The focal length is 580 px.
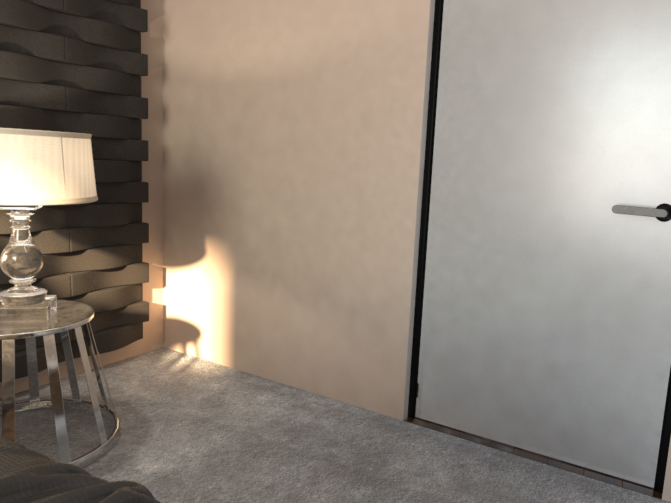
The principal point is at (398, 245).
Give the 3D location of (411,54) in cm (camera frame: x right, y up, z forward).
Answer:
(5, 74, 223)

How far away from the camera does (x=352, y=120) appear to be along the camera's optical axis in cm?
239

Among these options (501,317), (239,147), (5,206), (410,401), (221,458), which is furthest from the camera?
(239,147)

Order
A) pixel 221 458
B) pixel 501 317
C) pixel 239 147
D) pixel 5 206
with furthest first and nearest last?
pixel 239 147, pixel 501 317, pixel 221 458, pixel 5 206

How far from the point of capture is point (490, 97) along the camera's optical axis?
2.15m

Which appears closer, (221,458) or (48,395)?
(221,458)

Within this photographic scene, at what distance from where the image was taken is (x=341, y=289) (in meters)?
2.50

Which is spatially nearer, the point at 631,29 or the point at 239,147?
the point at 631,29

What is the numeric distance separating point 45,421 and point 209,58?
5.62ft

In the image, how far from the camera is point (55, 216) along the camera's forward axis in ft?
8.04

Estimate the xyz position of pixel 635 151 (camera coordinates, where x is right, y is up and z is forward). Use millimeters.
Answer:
(791, 315, 1929)

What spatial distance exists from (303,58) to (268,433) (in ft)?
5.10

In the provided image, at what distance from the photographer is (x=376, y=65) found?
231cm

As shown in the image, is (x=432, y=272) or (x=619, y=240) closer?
(x=619, y=240)

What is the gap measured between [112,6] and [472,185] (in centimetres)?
179

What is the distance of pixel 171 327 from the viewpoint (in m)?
3.06

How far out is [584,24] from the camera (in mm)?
1965

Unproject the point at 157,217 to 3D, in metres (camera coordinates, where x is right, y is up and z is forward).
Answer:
(-1.25, 0.14, 2.98)

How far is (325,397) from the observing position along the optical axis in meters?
2.60

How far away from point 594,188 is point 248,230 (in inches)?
62.1

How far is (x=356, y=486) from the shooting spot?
191cm

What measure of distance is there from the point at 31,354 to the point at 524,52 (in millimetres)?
2194

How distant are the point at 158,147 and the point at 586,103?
2.10 m
